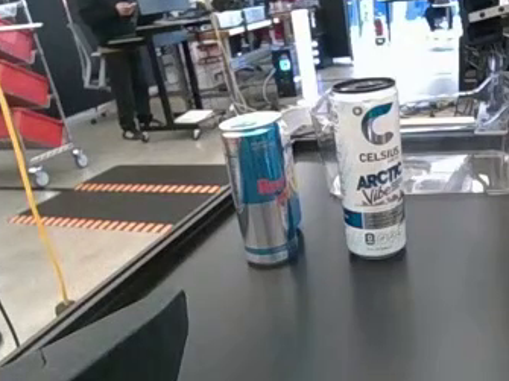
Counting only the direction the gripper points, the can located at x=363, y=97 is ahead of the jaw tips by 320mm.
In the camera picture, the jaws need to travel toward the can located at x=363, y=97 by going up.
